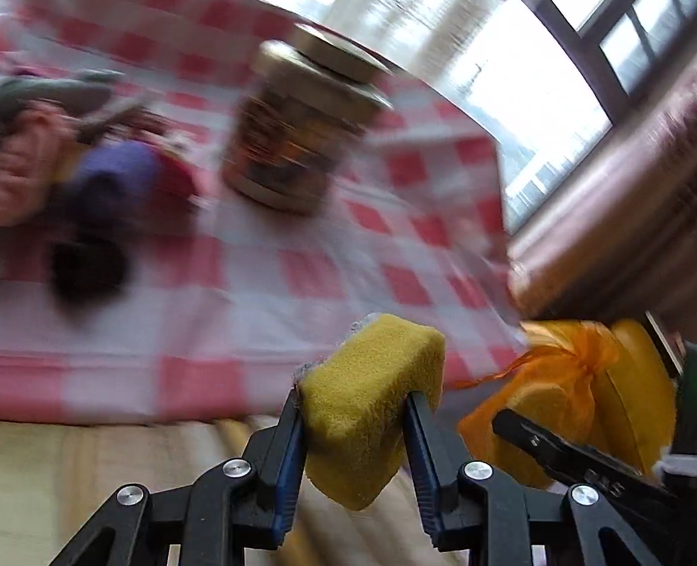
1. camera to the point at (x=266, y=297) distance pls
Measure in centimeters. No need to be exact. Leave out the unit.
27
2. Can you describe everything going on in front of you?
My black gripper is holding a yellow, sponge-like block near the edge of a table covered with a red and white checked cloth. A jar with a lid stands on the cloth, with a pile of colorful, soft-looking items to its left. A window and curtain are in the background, and there is an orange mesh bag with yellow items at the right.
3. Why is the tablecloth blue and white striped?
It isn't; it's red and white checked.
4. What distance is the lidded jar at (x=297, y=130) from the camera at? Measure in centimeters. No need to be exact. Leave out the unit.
29
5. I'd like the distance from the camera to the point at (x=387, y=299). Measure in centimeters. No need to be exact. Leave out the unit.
35
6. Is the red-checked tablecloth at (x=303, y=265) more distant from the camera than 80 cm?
no
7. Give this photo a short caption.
Gripper holding a yellow sponge
